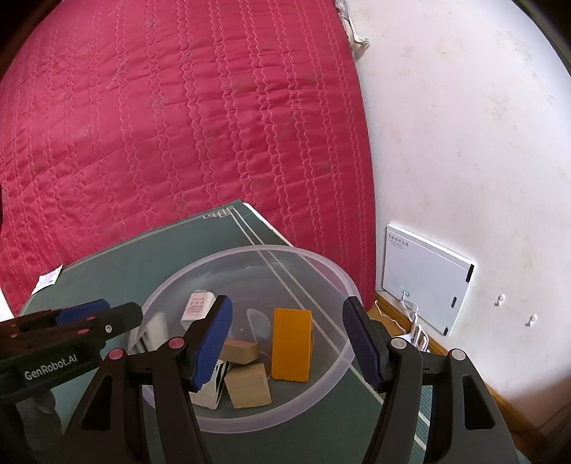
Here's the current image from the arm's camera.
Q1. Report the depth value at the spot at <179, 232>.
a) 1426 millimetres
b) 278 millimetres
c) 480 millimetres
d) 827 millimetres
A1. c

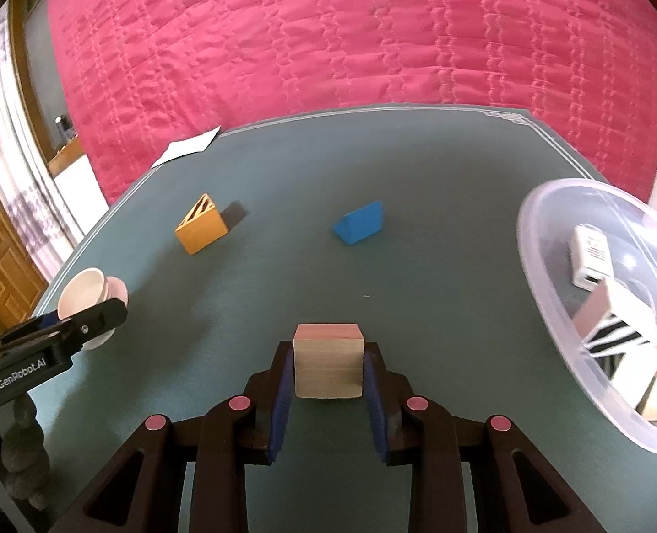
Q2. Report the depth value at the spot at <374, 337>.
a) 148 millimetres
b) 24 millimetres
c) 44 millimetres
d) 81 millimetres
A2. a

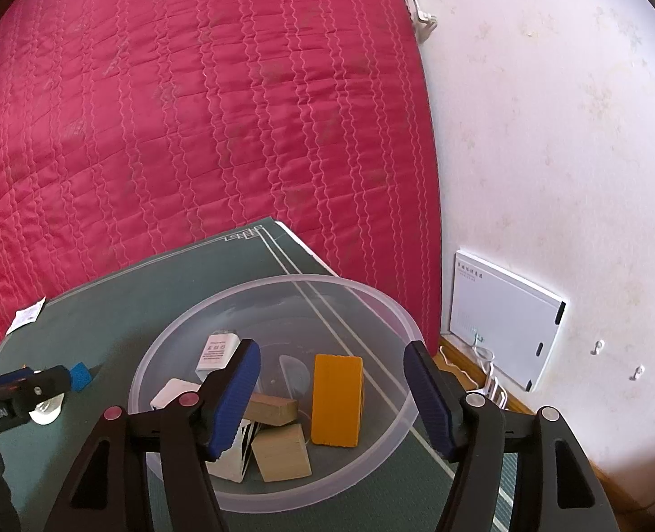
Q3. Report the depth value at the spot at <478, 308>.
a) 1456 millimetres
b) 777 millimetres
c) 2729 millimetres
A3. b

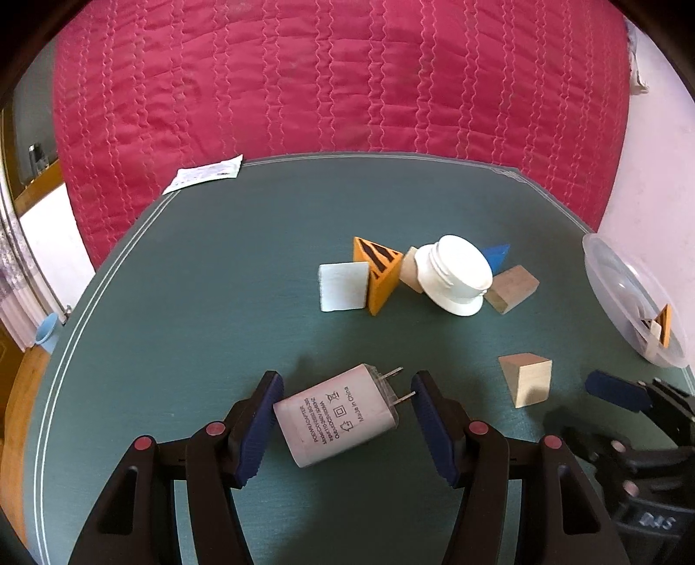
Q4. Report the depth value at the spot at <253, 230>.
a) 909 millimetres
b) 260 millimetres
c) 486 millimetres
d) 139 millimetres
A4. b

